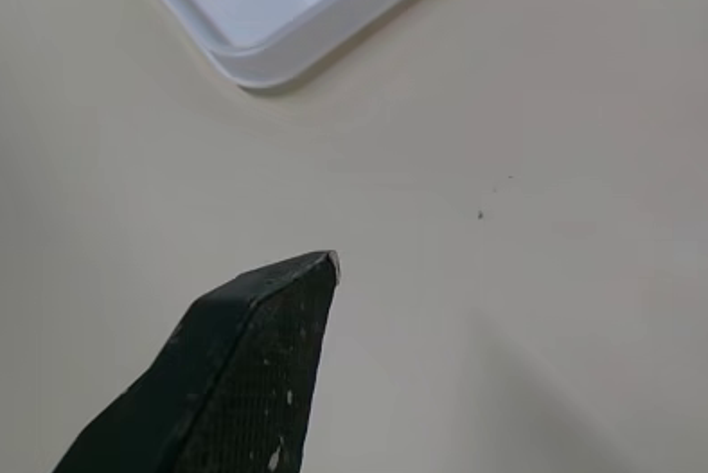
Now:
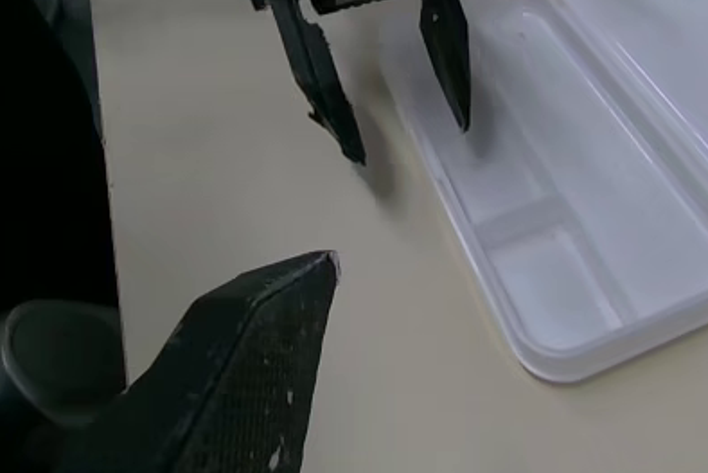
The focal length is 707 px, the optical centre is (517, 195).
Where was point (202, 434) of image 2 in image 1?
on the gripper
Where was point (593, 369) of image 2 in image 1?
[303, 62]
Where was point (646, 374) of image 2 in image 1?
[357, 53]
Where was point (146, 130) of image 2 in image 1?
out of view
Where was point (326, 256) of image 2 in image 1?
on the gripper
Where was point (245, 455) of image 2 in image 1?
on the gripper
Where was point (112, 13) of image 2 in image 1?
out of view
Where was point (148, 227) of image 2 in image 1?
out of view
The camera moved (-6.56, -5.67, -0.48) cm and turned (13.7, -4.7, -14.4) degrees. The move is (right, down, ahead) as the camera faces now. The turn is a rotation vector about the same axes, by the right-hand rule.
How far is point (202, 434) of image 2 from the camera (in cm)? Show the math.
In image 1: it moves with the camera, so can't triangulate
Depth ≈ 6.0 cm
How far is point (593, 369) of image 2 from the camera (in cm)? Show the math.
In image 1: (303, 62)
Lens distortion: small
Corrected for the turn = (303, 62) rotated by (-13.7, 4.7, 14.4) degrees = (386, 192)
Disparity in x = 386 − 593 = -207 px
Pixels from centre = 386 − 517 = -131 px
Depth = (focal length × move right − pixels from centre × move ahead) ÷ disparity = (707 × (-6.56) − (-131) × (-0.48)) ÷ (-207) = (-4637.92 − 62.88) ÷ (-207) = -4700.8 ÷ (-207) = 22.7 cm
